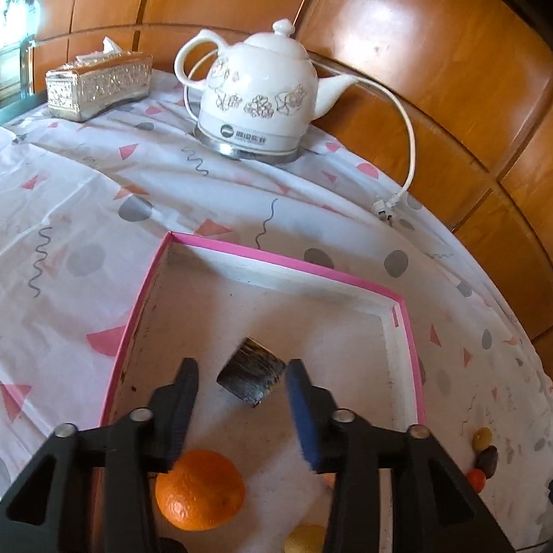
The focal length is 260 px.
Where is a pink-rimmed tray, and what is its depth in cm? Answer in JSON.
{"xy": [283, 262], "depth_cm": 17.0}
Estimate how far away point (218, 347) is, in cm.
15.2
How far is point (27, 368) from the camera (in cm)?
11.3
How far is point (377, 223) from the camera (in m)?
0.236
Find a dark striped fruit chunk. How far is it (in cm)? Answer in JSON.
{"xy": [252, 376], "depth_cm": 11.8}
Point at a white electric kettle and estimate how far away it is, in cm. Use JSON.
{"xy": [257, 106], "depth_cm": 22.9}
